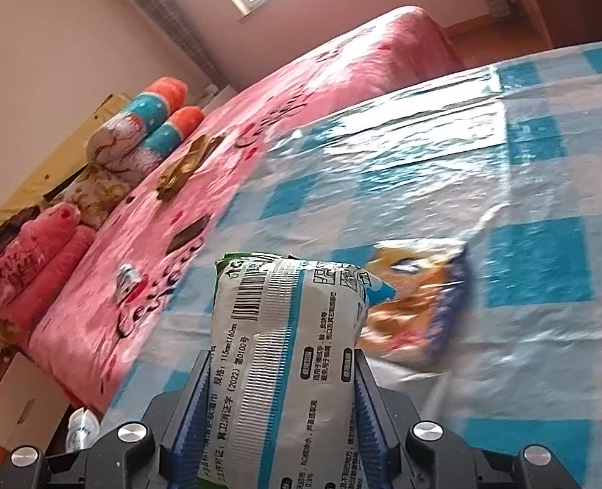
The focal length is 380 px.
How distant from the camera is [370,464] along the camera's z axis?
0.251 feet

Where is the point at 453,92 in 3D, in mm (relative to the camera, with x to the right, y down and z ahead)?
(153, -153, 333)

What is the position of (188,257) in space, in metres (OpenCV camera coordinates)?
(-0.220, 0.024, 0.716)

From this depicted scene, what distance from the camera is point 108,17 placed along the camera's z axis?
2.471m

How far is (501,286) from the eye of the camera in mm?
170

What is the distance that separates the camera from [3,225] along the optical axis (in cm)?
152.1

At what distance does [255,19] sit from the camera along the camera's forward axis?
255.6 centimetres

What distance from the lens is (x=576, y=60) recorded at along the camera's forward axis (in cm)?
25.3

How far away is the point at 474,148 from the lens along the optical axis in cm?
25.8

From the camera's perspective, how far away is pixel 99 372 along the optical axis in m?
0.648

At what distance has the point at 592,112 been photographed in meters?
0.204

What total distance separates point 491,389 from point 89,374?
31.77 inches

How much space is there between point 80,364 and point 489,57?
2155 millimetres

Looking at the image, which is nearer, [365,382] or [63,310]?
[365,382]

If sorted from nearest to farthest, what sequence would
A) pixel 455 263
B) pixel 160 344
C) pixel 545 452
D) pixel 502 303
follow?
pixel 545 452 → pixel 502 303 → pixel 455 263 → pixel 160 344

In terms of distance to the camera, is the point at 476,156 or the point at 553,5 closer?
the point at 476,156

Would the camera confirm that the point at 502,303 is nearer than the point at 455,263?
Yes

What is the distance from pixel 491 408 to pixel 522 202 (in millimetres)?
125

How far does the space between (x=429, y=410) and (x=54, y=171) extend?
2.548 metres

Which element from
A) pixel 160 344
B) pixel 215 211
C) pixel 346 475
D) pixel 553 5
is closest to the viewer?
pixel 346 475

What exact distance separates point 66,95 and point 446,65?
2.472m

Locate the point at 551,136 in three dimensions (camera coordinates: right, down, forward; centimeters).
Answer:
(17.7, -7.9, 21.6)

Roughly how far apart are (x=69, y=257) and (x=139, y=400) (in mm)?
1639
